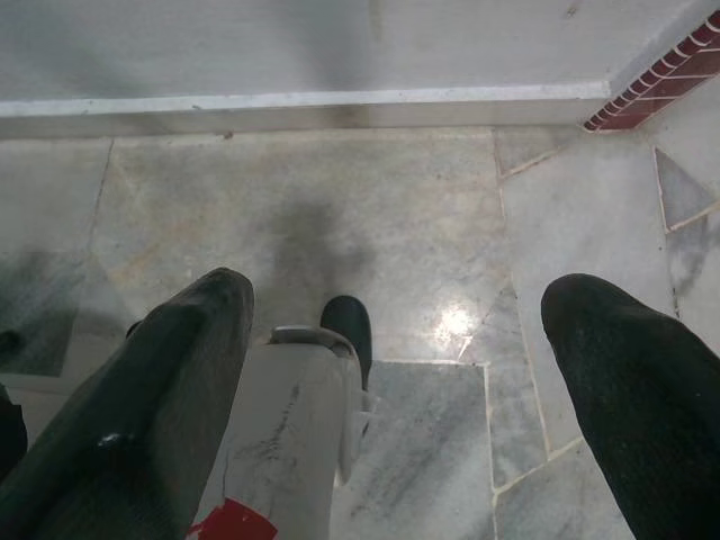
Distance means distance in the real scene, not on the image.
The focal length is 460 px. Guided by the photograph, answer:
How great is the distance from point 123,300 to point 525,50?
2.014ft

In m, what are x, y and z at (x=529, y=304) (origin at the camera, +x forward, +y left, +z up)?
(0.618, -0.228, -0.049)

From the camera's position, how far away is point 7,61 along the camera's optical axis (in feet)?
1.576

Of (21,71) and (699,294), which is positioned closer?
(21,71)

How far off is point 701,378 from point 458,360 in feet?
1.890

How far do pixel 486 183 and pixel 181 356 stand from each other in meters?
0.611

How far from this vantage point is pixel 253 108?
1.879 feet

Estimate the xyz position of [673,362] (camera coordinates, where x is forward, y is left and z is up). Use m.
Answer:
(0.065, -0.045, -0.014)

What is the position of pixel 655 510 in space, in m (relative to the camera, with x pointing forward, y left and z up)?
(0.067, -0.043, -0.035)

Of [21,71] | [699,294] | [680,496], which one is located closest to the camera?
[680,496]

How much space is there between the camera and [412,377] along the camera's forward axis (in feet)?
2.047

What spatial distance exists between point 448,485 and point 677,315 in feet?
1.255

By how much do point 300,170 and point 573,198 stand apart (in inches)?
14.90

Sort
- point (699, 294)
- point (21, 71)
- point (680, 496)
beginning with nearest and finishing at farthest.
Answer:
point (680, 496) < point (21, 71) < point (699, 294)

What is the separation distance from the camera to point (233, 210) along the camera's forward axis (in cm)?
65.3

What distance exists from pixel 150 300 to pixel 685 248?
74.7cm

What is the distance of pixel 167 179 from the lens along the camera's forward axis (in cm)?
66.2

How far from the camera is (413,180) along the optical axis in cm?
63.5

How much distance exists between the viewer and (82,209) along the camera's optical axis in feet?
2.200

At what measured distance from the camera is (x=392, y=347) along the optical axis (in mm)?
628

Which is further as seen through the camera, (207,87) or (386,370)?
(386,370)

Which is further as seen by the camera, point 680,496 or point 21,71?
point 21,71

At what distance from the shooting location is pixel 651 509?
0.222 feet
